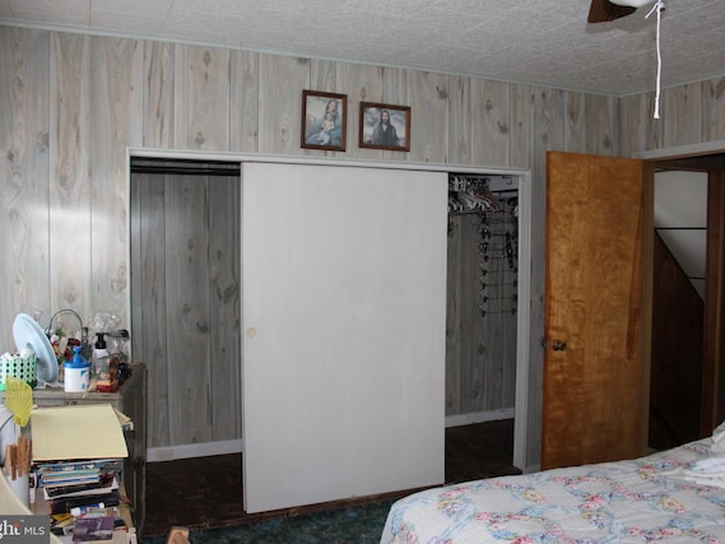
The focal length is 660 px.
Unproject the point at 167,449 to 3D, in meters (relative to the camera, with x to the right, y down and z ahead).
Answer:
(-1.35, 1.23, 4.59)

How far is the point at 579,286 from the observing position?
160 inches

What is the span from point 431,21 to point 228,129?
118cm

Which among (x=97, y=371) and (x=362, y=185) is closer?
(x=97, y=371)

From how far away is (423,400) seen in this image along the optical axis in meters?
4.00

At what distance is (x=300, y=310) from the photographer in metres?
3.69

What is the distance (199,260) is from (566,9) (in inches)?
115

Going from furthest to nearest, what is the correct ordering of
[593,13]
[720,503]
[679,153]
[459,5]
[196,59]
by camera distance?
[679,153] > [196,59] > [459,5] > [720,503] > [593,13]

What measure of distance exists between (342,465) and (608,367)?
1813 mm

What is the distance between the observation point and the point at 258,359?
3.60 metres

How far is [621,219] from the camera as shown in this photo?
418cm

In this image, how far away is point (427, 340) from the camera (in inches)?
158

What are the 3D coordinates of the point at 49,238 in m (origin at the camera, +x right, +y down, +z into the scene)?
(-1.51, -0.16, 3.19)

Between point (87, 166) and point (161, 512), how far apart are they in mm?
1925

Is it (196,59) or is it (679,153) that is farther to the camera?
(679,153)

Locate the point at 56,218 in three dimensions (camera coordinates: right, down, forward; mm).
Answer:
(-1478, -259, 3196)

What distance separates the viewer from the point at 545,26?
9.97 ft

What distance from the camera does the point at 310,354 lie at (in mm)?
3718

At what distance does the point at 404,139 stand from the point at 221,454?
258cm

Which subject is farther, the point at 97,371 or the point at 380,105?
the point at 380,105

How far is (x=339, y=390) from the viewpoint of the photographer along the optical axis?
12.5 ft

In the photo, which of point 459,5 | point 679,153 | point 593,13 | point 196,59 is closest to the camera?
point 593,13

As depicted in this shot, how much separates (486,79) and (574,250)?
1.18m
